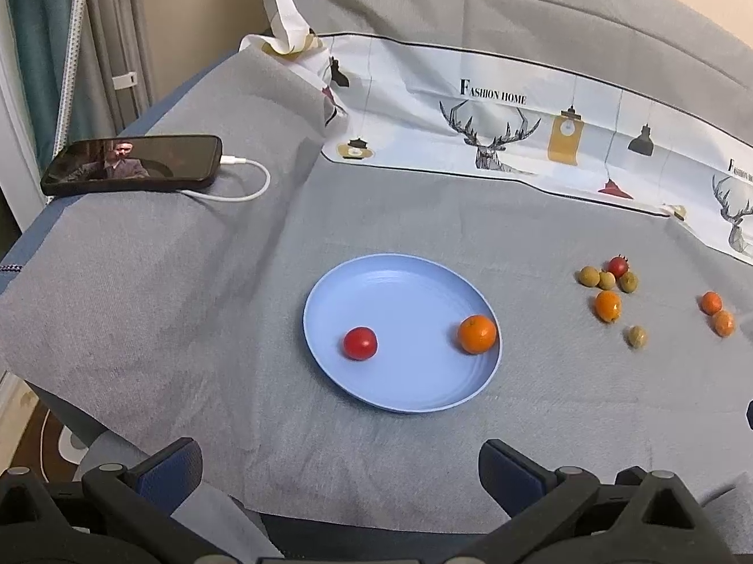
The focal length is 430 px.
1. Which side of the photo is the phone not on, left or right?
right
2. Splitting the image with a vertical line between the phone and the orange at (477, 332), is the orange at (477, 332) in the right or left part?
right
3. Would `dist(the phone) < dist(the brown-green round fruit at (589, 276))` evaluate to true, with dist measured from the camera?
yes
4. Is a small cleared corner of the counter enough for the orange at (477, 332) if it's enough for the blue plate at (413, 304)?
yes
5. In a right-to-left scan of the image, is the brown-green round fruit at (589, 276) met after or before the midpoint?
before
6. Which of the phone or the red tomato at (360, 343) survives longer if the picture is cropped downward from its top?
the red tomato
